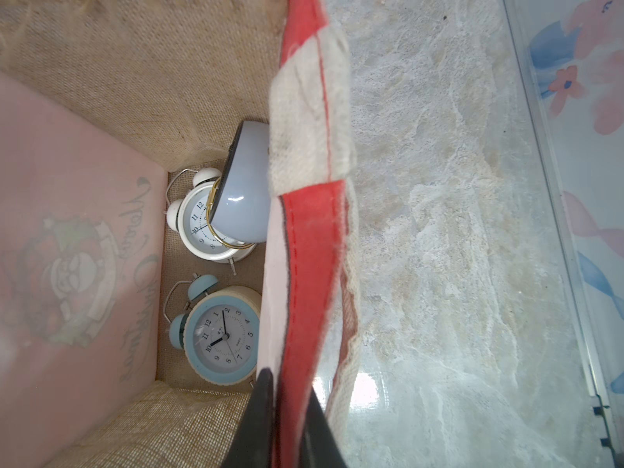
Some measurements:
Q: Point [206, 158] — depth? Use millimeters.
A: 276
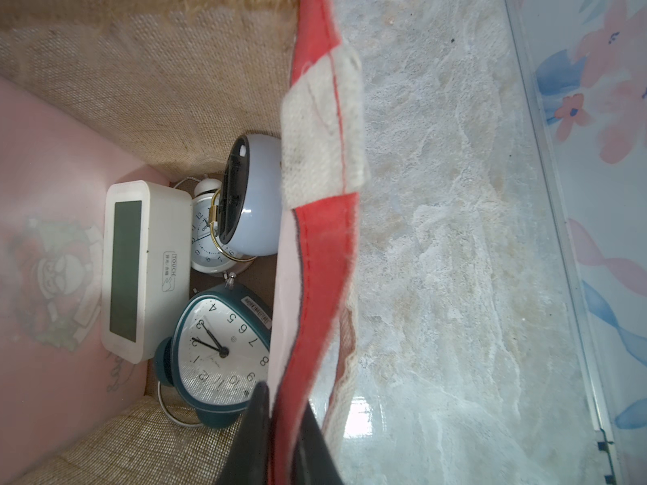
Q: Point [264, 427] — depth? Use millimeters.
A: 72
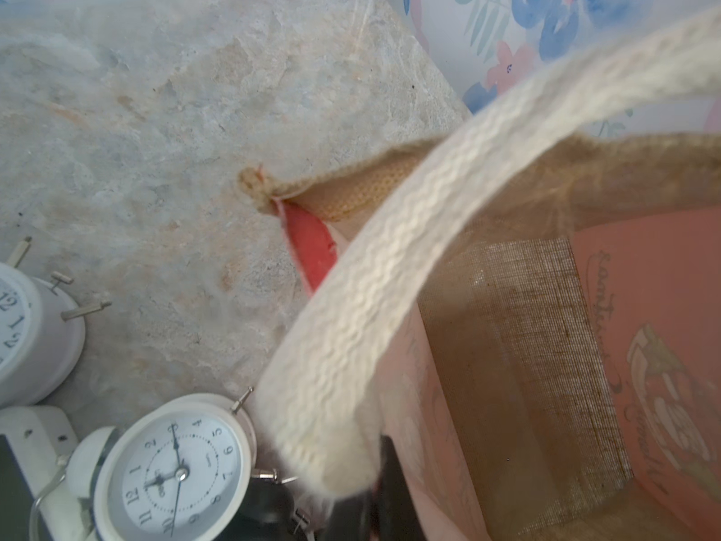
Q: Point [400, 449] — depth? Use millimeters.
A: 162
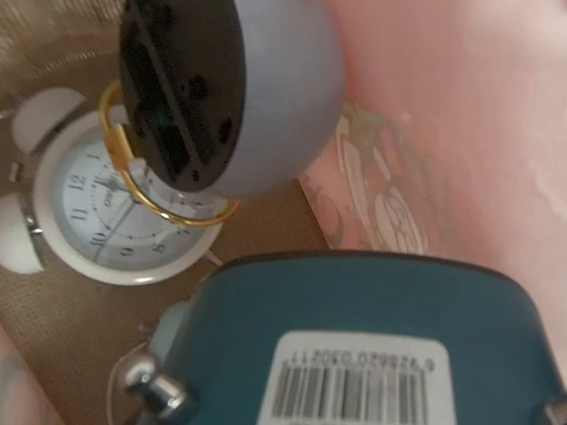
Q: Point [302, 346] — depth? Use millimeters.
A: 70
